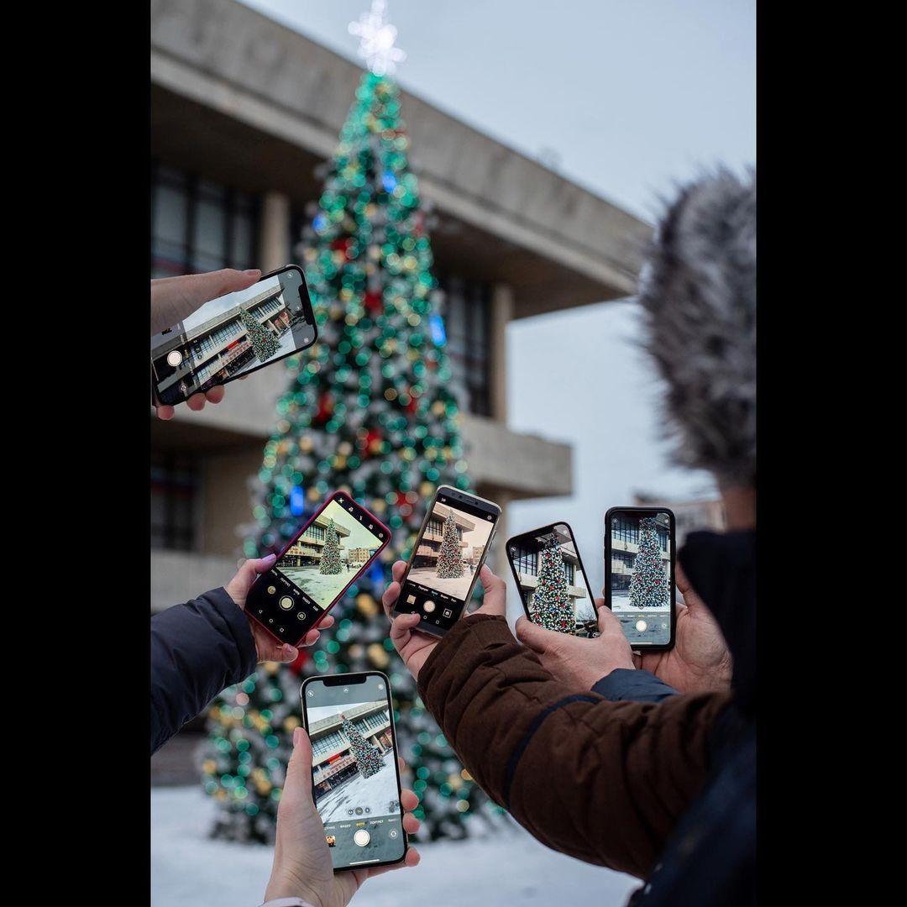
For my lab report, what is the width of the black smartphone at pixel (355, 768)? approximately 0.07m
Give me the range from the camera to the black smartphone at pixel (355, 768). approximately 1.20m
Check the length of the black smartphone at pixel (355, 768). approximately 0.15m
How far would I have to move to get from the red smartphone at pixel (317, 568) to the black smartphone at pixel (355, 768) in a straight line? approximately 0.17m
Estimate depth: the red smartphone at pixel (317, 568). approximately 1.25m
